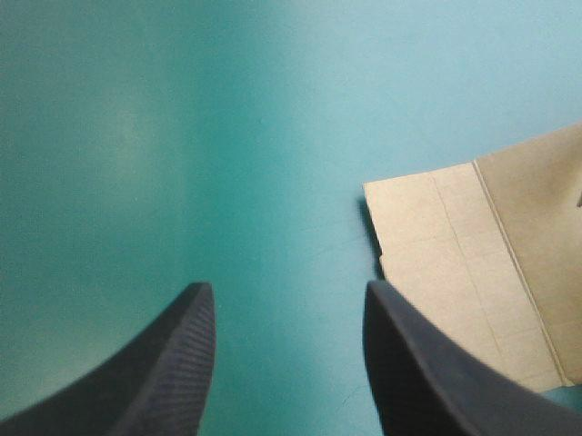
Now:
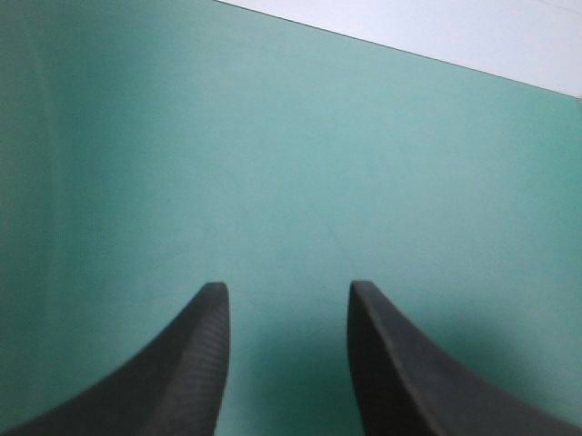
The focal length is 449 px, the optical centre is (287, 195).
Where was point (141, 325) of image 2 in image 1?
[244, 220]
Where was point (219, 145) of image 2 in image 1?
[300, 63]
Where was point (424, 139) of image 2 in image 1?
[532, 16]
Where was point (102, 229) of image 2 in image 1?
[207, 148]
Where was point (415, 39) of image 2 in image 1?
out of view
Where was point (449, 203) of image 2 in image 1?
[565, 82]
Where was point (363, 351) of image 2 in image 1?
on the gripper
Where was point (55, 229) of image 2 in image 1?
[173, 151]
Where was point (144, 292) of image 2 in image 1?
[244, 194]
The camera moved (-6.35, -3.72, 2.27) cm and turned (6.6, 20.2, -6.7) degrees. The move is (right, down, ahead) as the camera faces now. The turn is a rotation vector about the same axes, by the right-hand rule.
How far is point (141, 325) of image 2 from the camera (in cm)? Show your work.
Same point in image 1: (244, 220)
Lens distortion: small
Corrected for the turn = (244, 220) rotated by (-6.6, -20.2, 6.7) degrees = (63, 262)
Shift in x = 63 - 141 = -78 px
Pixels from centre = 63 - 287 = -224 px
Depth = (focal length × move right - pixels from centre × move ahead) / shift = (449 × (-6.35) - (-224) × 2.27) / (-78) = (-2851.15 - (-508.48)) / (-78) = -2342.67 / (-78) = 30.0 cm
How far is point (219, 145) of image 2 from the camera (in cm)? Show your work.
Same point in image 1: (300, 63)
Lens distortion: small
Corrected for the turn = (300, 63) rotated by (-6.6, -20.2, 6.7) degrees = (152, 106)
Shift in x = 152 - 219 = -67 px
Pixels from centre = 152 - 287 = -135 px
Depth = (focal length × move right - pixels from centre × move ahead) / shift = (449 × (-6.35) - (-135) × 2.27) / (-67) = (-2851.15 - (-306.45)) / (-67) = -2544.7 / (-67) = 38.0 cm
